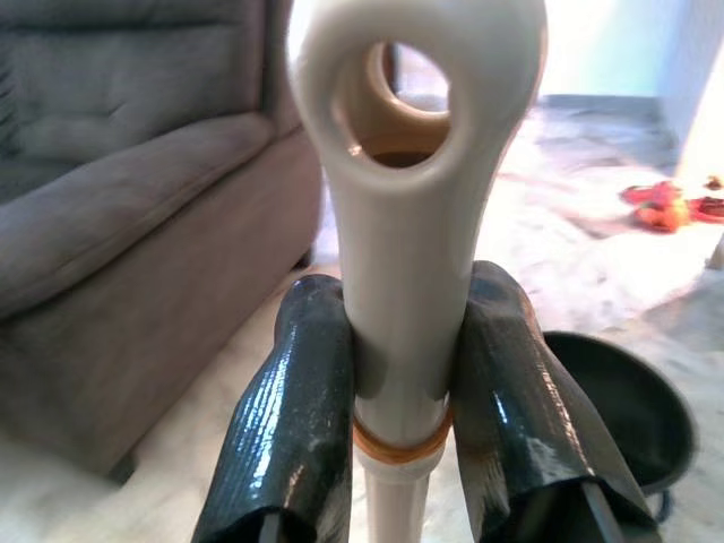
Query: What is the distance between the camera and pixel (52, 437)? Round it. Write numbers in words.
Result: eighty centimetres
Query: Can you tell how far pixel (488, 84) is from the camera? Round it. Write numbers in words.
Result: six centimetres
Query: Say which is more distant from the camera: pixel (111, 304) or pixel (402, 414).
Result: pixel (111, 304)
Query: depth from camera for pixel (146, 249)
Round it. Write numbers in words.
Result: seventy-nine centimetres
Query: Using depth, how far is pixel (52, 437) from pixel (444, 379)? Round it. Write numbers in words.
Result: ninety-four centimetres
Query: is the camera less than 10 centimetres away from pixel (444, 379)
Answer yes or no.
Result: yes
